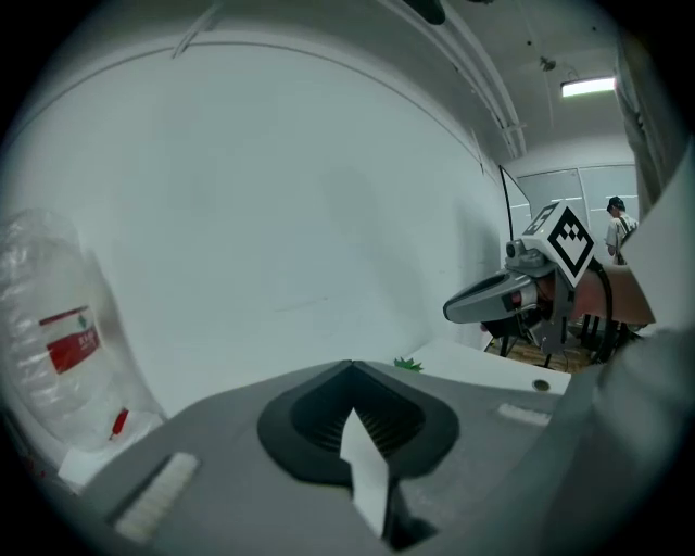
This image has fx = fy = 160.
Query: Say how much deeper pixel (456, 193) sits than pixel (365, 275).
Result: The gap is 33.3 centimeters.
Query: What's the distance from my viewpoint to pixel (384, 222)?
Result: 57.6 centimeters or so.
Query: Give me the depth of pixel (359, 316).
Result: Approximately 54.2 centimeters.
